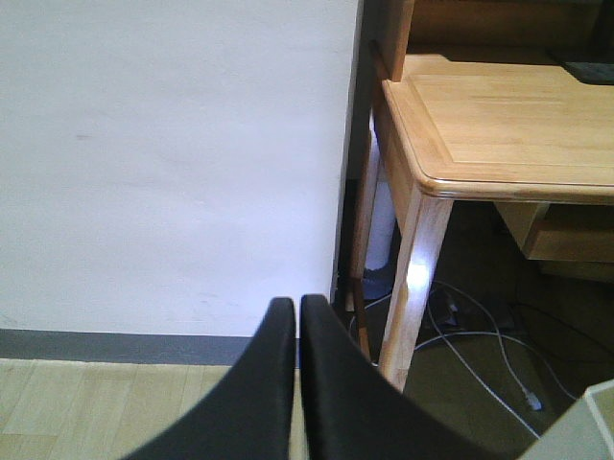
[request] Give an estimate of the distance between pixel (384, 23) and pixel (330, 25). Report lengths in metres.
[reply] around 0.147 m
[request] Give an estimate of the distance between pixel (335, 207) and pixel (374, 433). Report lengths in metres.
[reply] around 0.861 m
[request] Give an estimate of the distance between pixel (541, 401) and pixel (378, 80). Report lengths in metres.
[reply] around 0.899 m
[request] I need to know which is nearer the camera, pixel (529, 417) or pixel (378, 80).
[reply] pixel (378, 80)
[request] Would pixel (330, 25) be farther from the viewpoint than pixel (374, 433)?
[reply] yes
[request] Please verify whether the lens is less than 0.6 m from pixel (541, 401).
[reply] no
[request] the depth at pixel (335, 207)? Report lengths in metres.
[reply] around 0.921 m
